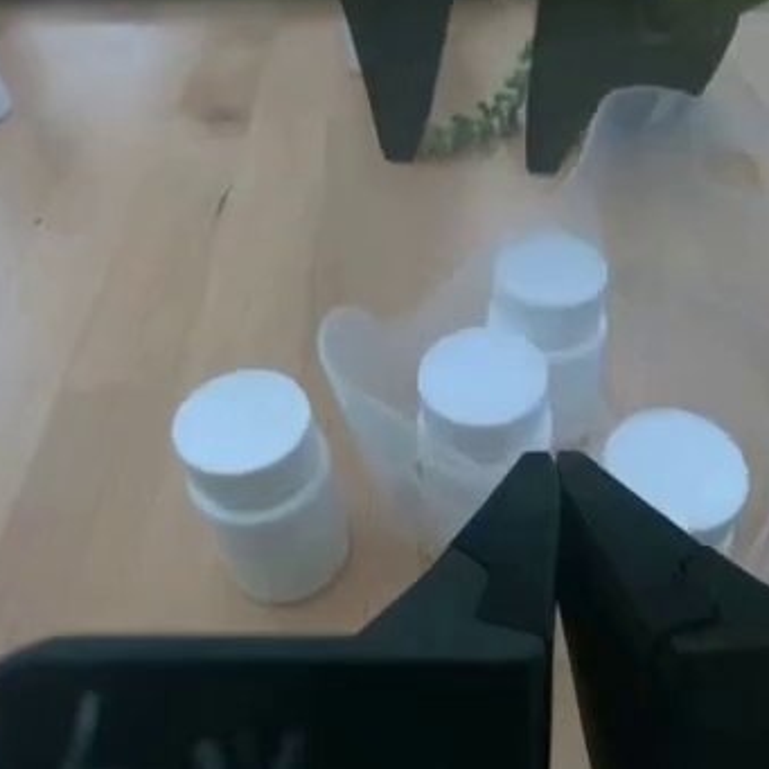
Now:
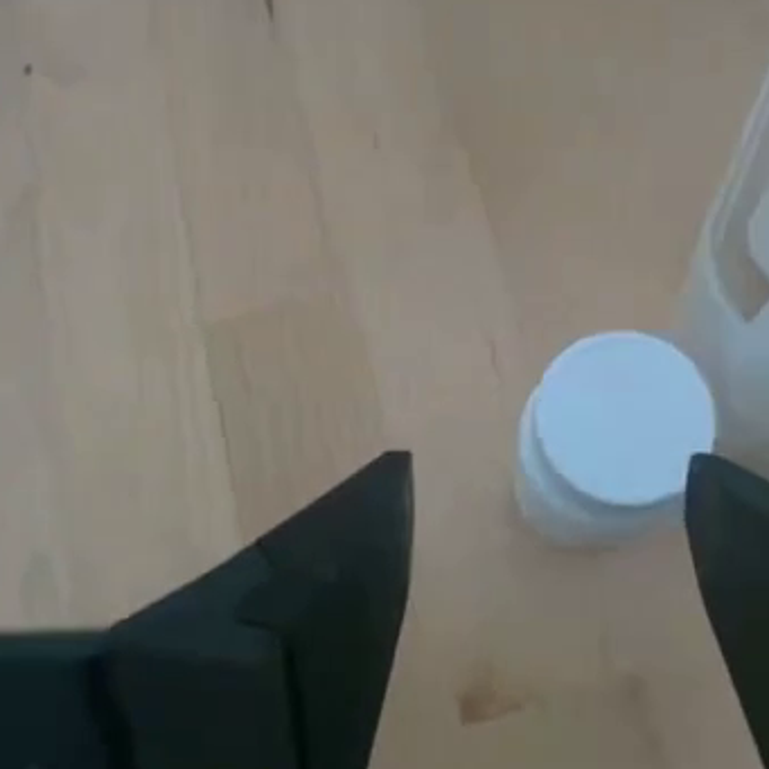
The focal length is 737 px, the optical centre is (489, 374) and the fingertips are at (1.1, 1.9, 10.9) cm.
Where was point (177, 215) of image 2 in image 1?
[84, 319]
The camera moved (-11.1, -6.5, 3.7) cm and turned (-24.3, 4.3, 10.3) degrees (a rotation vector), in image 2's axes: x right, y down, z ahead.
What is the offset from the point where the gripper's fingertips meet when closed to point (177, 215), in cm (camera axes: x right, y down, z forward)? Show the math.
Same point in image 1: (84, 319)
Lens distortion: small
Corrected for the turn = (84, 319) rotated by (24.3, -4.3, -10.3) degrees = (-78, 60)
Disparity in x = -78 − 177 = -255 px
Pixels from centre = -78 − 489 = -567 px
Depth = (focal length × move right − pixels from centre × move ahead) ÷ disparity = (737 × (-11.1) − (-567) × 3.7) ÷ (-255) = (-8180.7 − (-2097.9)) ÷ (-255) = -6082.8 ÷ (-255) = 23.9 cm
Right of the camera = (x − centre x) × depth ÷ focal length = (177 − 489) × 23.9 ÷ 737 = -10.1 cm
Down from the camera = (y − centre y) × depth ÷ focal length = (215 − 374) × 23.9 ÷ 737 = -5.2 cm
Offset = (right, down, depth) − fingertips = (-10.1, -5.2, 23.9) − (1.1, 1.9, 10.9) = (-11.2, -7.1, 13.0) cm
Is that point where the fingertips would close? no
